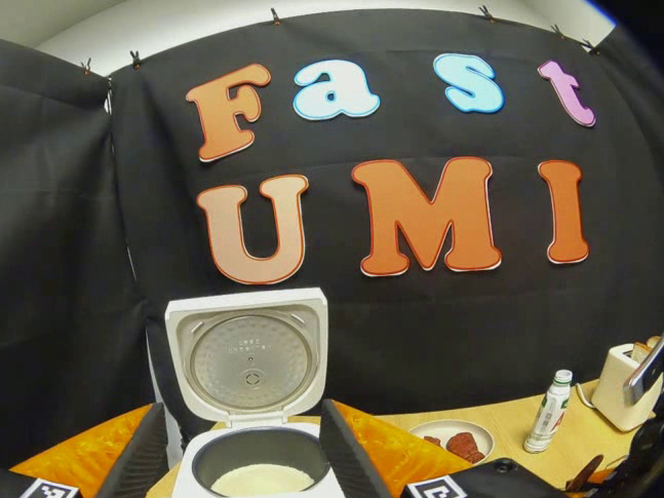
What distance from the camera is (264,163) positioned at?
2.831 feet

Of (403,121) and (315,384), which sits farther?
(403,121)

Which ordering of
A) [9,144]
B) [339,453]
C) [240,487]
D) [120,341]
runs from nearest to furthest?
[339,453] < [240,487] < [9,144] < [120,341]

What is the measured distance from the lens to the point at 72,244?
2.218 feet

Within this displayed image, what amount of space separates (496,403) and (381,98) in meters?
0.955

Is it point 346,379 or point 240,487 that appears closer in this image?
point 240,487

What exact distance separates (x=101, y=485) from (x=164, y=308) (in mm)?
1014

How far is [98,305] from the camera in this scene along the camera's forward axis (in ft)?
2.401

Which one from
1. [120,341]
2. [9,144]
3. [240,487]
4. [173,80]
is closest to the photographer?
[240,487]

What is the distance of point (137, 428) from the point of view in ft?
0.304

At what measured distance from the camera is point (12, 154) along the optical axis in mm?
500

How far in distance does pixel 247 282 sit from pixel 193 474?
2.042 ft

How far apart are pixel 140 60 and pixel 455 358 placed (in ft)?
5.351

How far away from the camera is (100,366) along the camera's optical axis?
2.244ft

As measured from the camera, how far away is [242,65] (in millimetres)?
904

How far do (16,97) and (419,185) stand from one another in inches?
44.89

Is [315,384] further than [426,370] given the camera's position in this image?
No

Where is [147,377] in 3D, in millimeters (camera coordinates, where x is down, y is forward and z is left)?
(487, 879, 591)

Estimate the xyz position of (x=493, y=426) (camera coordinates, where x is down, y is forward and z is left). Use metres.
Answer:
(0.428, 0.589, -0.410)

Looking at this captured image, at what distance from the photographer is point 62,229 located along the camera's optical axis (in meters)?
0.645

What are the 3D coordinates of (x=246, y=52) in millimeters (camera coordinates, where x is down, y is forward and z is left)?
(-763, 906, 224)

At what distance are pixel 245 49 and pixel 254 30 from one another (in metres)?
0.120

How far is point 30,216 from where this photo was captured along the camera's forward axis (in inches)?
21.23
